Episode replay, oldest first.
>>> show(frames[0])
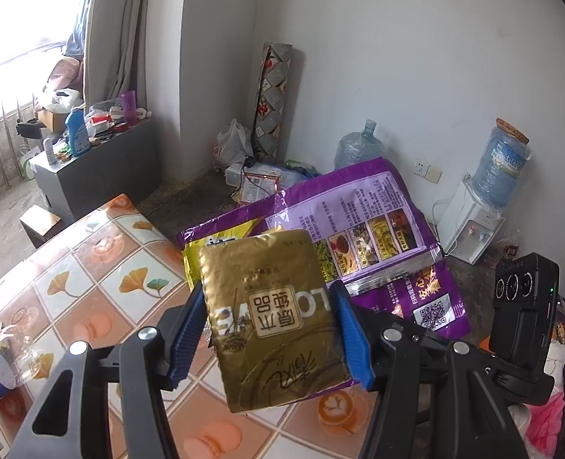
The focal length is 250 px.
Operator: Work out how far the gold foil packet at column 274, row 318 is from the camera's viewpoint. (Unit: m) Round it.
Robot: 0.09
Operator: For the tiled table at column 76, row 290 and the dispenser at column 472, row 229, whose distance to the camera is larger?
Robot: dispenser
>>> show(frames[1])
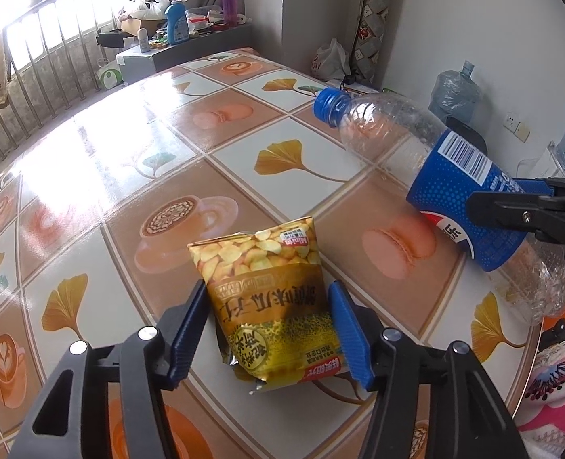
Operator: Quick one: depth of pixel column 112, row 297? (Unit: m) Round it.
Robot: 0.12
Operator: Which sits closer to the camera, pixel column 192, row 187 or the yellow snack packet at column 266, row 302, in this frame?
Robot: yellow snack packet at column 266, row 302
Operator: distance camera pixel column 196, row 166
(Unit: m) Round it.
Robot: 0.19
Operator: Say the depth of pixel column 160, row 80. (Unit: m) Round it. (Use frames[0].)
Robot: 0.97
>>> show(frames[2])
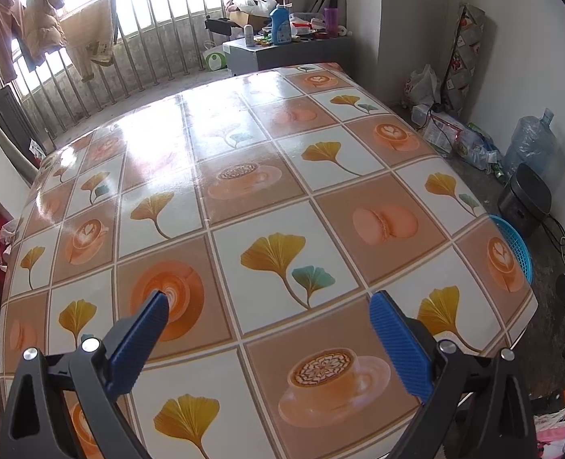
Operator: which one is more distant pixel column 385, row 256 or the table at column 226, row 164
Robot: table at column 226, row 164
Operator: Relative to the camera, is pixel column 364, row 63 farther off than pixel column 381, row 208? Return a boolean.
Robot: True
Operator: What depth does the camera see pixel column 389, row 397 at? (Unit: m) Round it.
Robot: 0.13
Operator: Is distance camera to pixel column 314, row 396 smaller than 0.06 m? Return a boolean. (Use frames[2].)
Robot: False
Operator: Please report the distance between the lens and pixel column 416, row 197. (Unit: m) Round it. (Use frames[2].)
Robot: 0.22
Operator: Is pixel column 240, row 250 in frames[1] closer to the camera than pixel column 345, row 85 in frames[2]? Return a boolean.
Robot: True
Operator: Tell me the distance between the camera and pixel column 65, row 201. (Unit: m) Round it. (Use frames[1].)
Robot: 0.16
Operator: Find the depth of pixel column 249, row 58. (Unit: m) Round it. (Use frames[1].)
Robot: 0.34
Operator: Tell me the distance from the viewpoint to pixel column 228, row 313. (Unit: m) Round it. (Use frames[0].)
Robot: 0.09
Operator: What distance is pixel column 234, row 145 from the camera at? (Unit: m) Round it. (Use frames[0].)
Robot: 1.34
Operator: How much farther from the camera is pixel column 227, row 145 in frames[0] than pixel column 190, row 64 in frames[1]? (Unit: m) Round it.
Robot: 0.99
